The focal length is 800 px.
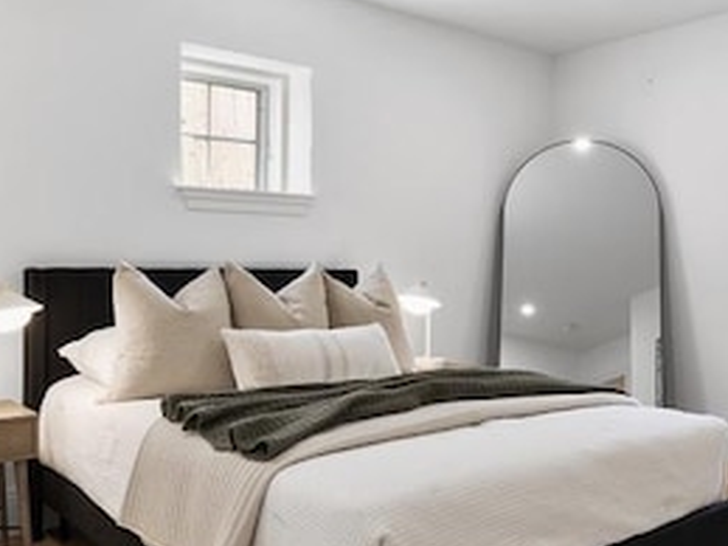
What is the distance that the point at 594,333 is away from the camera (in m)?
4.71

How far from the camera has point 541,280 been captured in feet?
16.1

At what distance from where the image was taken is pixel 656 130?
484 cm

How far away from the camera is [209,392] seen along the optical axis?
292 centimetres

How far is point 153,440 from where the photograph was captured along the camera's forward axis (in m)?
2.44

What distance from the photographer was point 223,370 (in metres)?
3.06

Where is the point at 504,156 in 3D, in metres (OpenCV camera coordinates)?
(0.92, -0.76, 5.18)

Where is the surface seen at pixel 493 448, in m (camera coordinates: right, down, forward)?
(0.35, 0.47, 2.13)

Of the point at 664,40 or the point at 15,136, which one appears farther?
the point at 664,40

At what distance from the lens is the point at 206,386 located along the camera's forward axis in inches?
118

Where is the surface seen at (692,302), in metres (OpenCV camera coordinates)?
(1.96, 0.17, 4.69)

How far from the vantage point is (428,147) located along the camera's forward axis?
4.77 m

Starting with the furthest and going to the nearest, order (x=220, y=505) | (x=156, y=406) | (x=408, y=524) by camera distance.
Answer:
(x=156, y=406), (x=220, y=505), (x=408, y=524)

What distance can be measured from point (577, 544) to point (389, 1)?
327 cm

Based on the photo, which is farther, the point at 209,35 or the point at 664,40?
the point at 664,40

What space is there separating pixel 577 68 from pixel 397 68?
1438 mm

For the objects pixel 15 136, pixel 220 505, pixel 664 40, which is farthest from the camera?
pixel 664 40

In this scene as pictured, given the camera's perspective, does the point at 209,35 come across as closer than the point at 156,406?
No

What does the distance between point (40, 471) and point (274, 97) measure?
7.11 feet

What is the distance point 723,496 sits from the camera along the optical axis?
2643 mm

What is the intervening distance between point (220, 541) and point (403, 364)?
64.3 inches

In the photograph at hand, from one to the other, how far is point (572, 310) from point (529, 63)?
1735 mm

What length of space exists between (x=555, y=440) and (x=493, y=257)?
2.97 m
